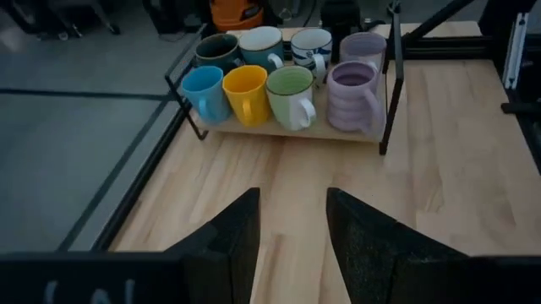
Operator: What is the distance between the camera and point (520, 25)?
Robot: ~1.9 feet
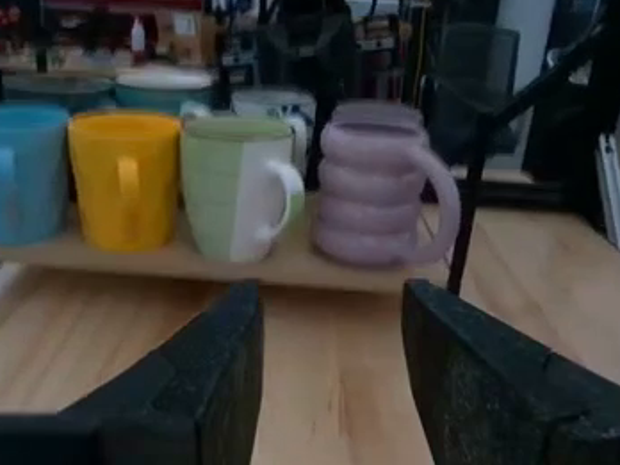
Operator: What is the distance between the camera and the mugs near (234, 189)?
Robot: ~1.4 feet
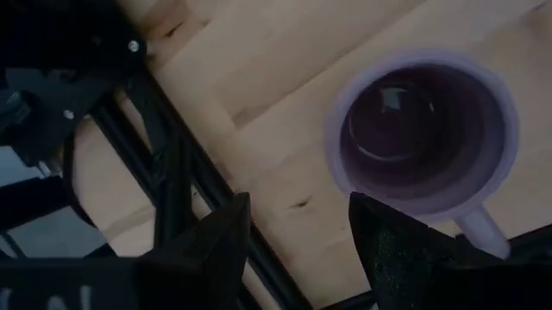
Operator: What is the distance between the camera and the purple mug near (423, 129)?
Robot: ~0.7 feet
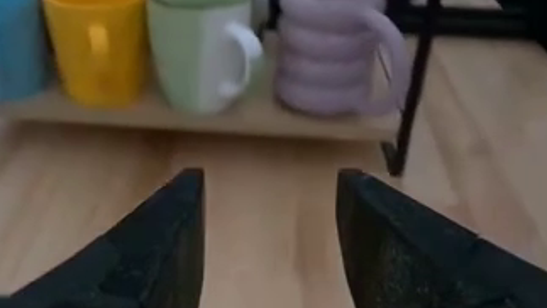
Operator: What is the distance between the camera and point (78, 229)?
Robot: ~1.4 feet
